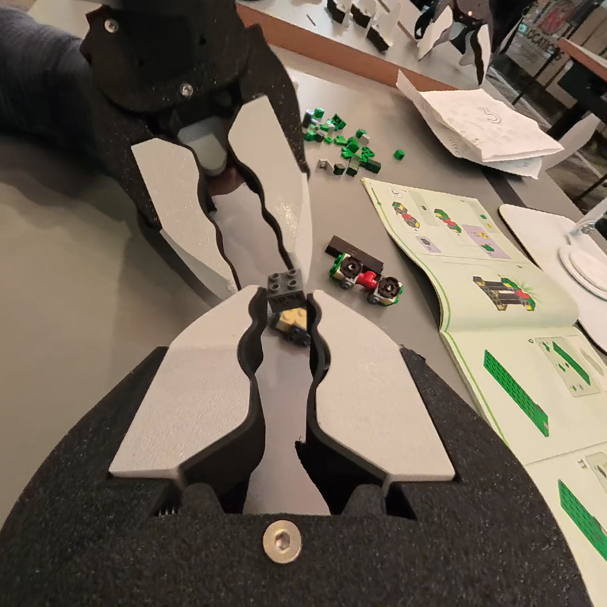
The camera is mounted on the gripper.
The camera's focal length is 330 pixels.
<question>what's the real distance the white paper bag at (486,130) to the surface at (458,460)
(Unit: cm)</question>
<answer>~51.9 cm</answer>
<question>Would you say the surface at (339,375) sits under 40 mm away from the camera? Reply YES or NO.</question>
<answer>NO.</answer>
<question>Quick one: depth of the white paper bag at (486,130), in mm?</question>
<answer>Looks like 461 mm.</answer>
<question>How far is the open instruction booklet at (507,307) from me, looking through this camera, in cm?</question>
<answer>29.3 cm from the camera.</answer>
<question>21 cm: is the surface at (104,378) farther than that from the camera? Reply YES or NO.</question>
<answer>NO.</answer>
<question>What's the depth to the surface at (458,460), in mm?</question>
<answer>It's roughly 66 mm from the lens.</answer>
